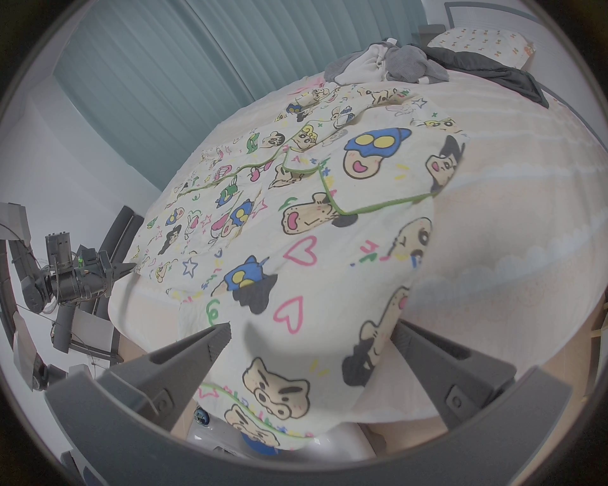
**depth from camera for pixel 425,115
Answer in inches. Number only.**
5.1

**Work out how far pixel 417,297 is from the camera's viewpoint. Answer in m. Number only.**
0.074

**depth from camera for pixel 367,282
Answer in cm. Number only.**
7.7

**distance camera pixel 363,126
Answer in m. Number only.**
0.174

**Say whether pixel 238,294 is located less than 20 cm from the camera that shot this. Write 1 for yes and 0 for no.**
1

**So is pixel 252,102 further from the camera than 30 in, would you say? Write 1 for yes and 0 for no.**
1

